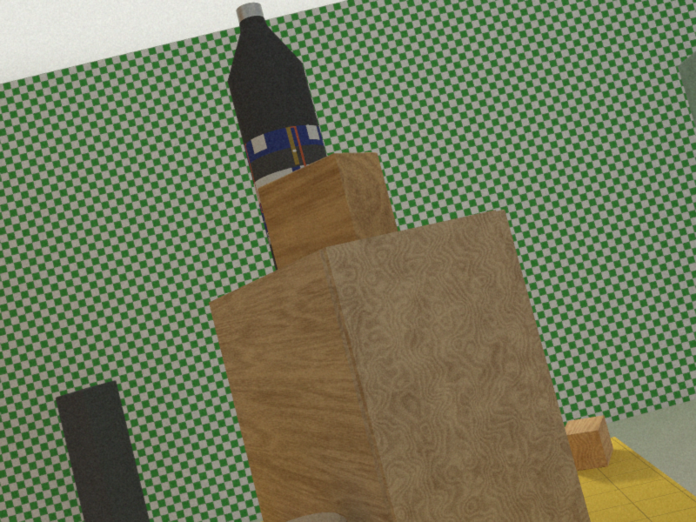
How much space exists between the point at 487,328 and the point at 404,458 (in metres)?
0.128

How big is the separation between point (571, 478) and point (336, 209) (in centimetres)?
30.6

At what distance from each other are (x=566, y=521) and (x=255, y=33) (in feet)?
1.927

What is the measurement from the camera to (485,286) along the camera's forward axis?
61.8 centimetres

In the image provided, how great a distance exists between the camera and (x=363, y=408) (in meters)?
0.563

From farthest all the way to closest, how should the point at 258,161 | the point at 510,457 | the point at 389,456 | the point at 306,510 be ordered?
the point at 258,161, the point at 306,510, the point at 510,457, the point at 389,456

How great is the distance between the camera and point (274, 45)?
815 mm

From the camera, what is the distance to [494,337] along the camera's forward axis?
0.613m

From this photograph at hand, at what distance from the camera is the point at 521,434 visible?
608 mm

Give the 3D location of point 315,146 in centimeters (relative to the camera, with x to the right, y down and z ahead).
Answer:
(-3.6, -12.5, 80.9)

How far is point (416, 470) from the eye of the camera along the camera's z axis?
566 millimetres

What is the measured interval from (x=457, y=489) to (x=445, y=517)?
0.075 ft

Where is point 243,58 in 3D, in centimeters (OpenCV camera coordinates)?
(-11.5, -22.2, 81.0)

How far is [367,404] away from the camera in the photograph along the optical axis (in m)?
0.558

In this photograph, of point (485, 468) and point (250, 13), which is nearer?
point (485, 468)

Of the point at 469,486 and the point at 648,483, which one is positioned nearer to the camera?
the point at 469,486

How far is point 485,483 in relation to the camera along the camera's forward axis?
588 mm
